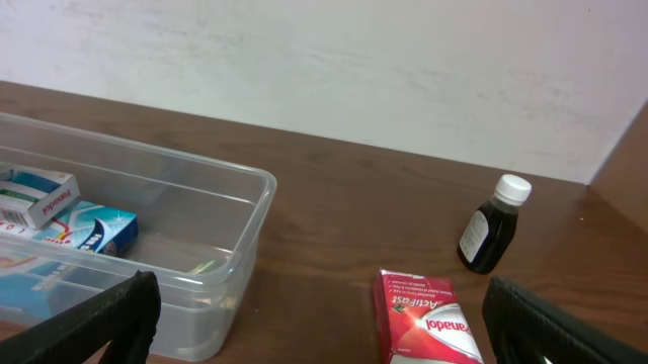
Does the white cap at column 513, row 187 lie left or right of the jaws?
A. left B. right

B

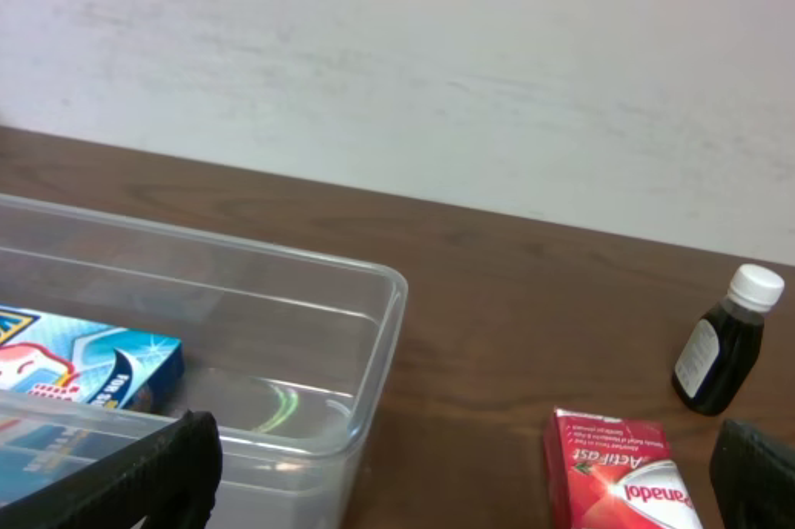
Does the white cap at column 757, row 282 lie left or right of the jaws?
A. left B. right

B

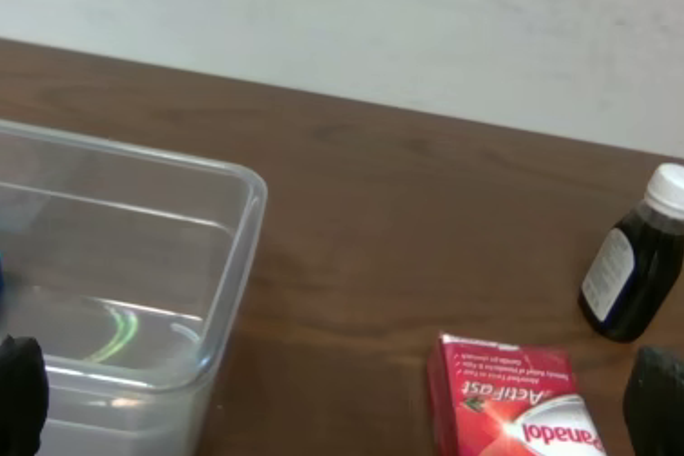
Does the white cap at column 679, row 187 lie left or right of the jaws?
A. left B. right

B

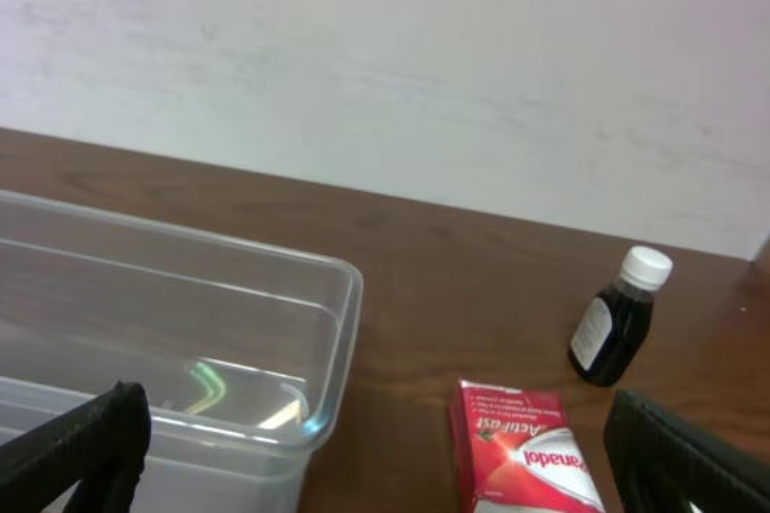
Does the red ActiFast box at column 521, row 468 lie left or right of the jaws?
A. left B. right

B

